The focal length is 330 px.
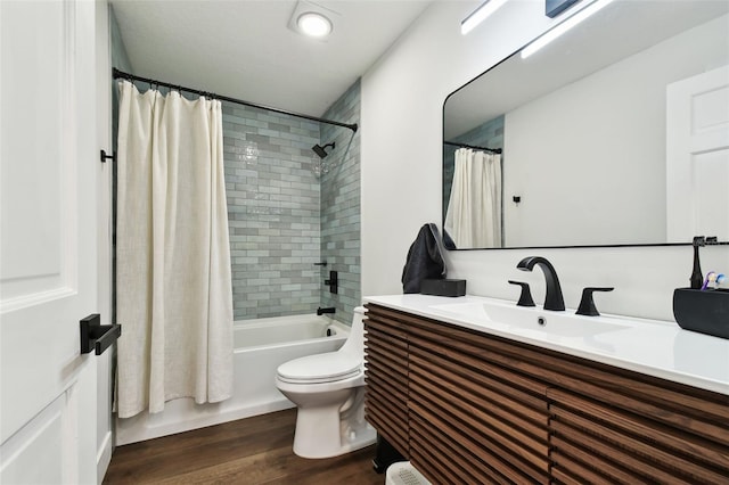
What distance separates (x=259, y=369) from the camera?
2275mm

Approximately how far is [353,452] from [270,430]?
1.87 feet

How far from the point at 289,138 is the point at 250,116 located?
407 mm

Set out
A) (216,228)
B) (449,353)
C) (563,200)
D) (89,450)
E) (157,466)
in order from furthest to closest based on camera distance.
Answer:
(216,228), (157,466), (563,200), (449,353), (89,450)

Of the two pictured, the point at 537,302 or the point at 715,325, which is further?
the point at 537,302

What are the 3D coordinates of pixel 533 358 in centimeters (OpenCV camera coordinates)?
(41, 28, 79)

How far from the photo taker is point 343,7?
1.86 meters

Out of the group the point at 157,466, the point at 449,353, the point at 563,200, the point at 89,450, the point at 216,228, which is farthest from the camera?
the point at 216,228

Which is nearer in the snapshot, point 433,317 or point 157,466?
point 433,317

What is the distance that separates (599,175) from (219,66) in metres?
2.57

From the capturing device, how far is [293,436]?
1.95m

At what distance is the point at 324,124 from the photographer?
10.8 feet

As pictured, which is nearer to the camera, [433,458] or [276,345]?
[433,458]

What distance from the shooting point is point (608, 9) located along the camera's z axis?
3.62 ft

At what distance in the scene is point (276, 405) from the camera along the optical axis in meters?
2.28

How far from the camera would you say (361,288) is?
2.52 metres

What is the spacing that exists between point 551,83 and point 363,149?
4.85 feet

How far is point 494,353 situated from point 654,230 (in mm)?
633

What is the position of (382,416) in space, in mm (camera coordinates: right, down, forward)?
(78, 772, 1444)

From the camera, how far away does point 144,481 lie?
5.20ft

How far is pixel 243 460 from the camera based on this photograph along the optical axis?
173cm

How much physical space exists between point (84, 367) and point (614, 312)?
146cm

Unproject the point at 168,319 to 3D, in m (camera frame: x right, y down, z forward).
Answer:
(-1.24, 0.49, 2.05)
